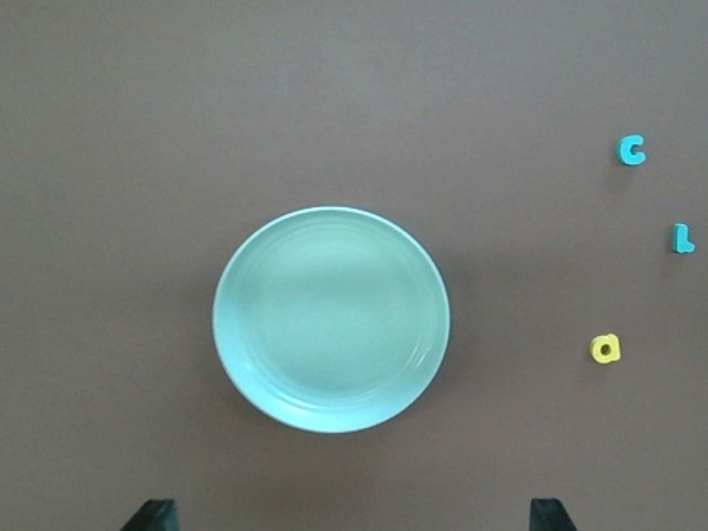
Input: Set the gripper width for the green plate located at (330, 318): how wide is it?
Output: 19.9 cm.
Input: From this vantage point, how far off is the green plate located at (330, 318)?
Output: 52.0 cm.
